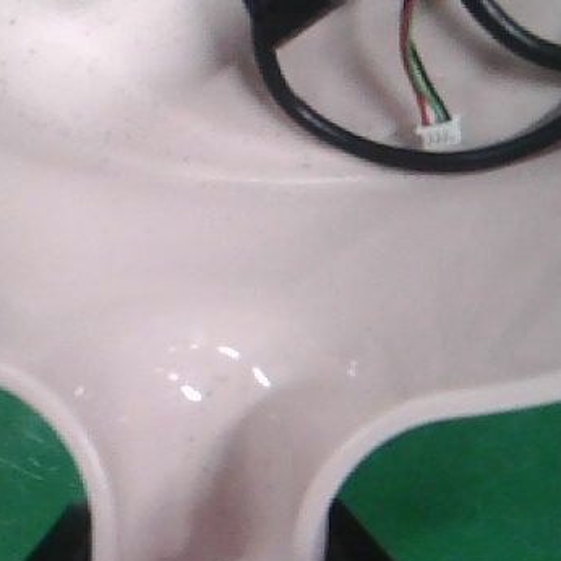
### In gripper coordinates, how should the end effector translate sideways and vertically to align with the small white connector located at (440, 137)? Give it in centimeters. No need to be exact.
4 right, 5 up

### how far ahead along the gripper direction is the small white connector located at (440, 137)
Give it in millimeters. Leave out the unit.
47

